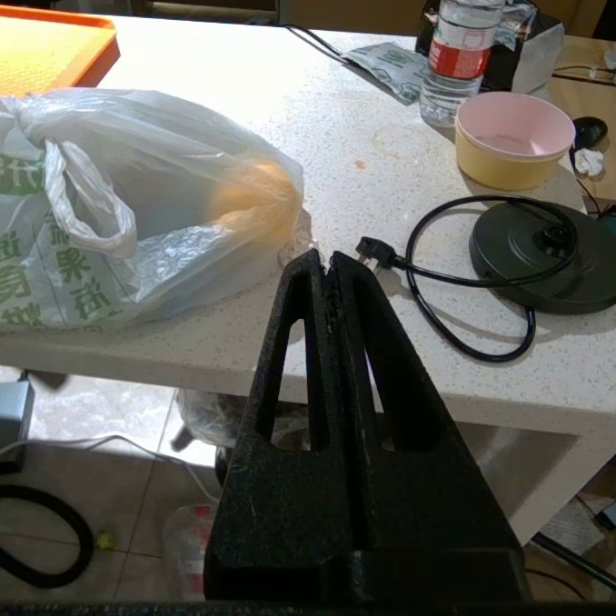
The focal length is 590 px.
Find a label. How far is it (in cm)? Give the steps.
Location: (458, 55)
Opposite edges: (431, 42), (488, 55)
Apparent size = sqrt((488 - 431)^2 + (55 - 42)^2) = 58 px
Real size: about 6.3 cm
Distance from the camera = focal length * real size / apparent size = 590 * 6.3 / 58 = 64.1 cm
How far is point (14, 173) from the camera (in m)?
0.38
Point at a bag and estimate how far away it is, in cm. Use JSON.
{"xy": [74, 208], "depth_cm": 38.4}
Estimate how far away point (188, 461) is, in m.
1.22
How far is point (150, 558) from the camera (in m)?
1.09
